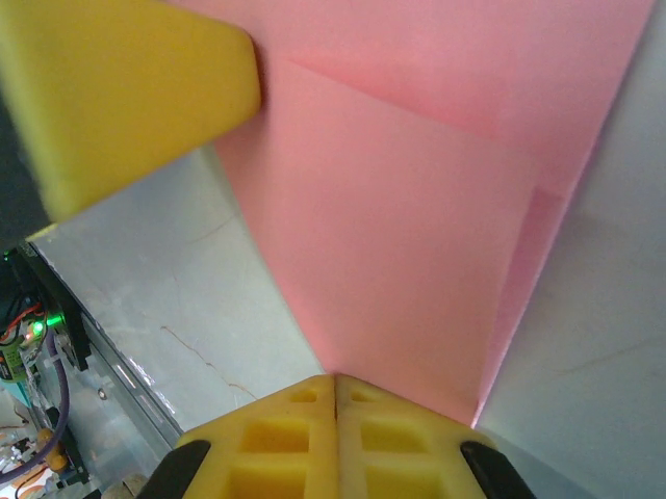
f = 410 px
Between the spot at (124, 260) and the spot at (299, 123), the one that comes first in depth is the spot at (299, 123).
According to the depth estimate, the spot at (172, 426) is 21.9 centimetres from the camera.
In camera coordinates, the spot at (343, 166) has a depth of 7.1 centimetres.
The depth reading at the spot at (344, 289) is 8.2 centimetres.
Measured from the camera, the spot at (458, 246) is 6.1 centimetres away.
